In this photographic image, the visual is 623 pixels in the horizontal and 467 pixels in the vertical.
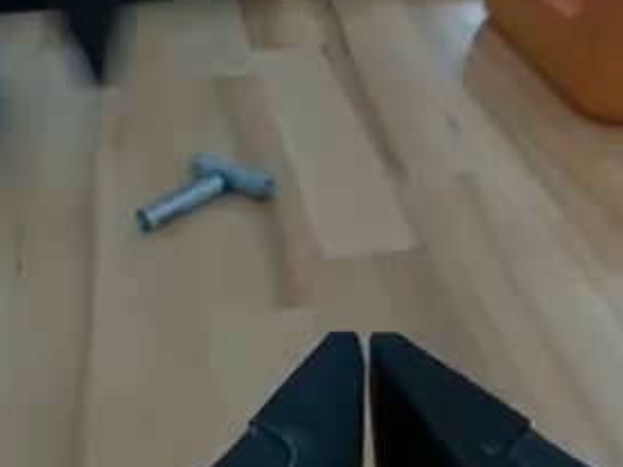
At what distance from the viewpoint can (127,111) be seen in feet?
1.318

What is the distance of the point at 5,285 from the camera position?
290mm

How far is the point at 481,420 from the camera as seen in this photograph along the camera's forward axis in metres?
0.076

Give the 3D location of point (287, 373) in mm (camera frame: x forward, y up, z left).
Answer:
(256, -49, 8)

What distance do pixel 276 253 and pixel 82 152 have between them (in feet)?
0.422

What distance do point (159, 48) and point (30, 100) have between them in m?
0.093

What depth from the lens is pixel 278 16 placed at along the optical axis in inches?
19.90

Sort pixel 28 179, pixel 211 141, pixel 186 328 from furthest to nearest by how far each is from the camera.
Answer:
pixel 211 141 → pixel 28 179 → pixel 186 328

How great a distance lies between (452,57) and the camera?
452 millimetres

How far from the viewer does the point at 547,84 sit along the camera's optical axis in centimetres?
42.4

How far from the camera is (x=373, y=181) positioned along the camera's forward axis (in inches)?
13.70

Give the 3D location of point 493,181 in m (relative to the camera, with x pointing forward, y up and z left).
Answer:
(0.348, 0.024, -0.085)

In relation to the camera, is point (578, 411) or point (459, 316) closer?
point (578, 411)

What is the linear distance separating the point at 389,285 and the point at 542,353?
2.46 inches

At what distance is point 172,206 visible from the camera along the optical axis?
31.9 centimetres

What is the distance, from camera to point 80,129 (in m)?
0.386

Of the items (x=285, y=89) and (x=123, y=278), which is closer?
(x=123, y=278)

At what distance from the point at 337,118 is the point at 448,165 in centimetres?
7.0

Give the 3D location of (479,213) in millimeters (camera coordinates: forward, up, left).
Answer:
(329, 9, -74)

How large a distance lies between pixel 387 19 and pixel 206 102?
16.0 cm

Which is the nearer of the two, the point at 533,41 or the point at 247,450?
the point at 247,450

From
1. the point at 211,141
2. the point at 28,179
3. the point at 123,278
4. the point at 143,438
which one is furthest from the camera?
the point at 211,141

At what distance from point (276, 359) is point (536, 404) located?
3.50 inches
